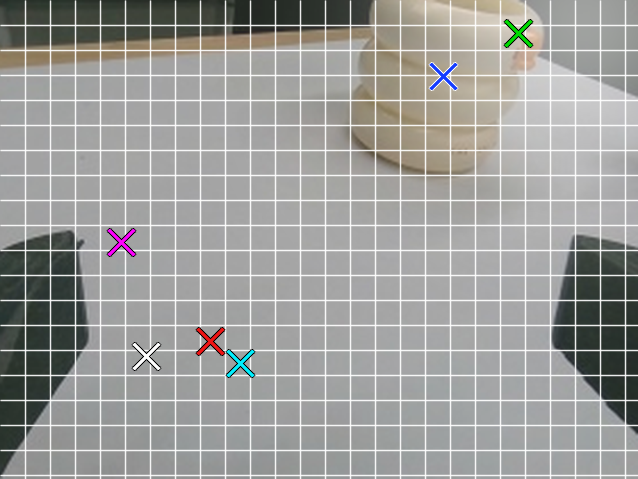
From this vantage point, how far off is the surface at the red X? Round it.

0.19 meters

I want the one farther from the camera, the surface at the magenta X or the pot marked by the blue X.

the pot marked by the blue X

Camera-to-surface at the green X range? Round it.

0.28 meters

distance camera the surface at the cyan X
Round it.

0.19 meters

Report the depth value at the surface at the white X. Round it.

0.18 meters

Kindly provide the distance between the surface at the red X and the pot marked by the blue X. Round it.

0.20 meters

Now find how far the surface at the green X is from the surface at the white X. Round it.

0.25 meters

